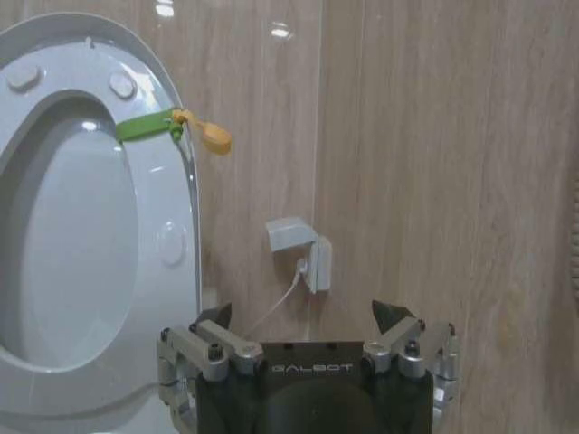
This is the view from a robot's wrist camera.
Work out how far point (313, 79) is from the camera's viewpoint.
787 millimetres.

What's the camera depth reading for point (436, 278)?
389 millimetres.

please estimate depth for point (103, 278)
441 millimetres.

Please tell me the depth of point (435, 188) as seen from the camera.
393 millimetres.

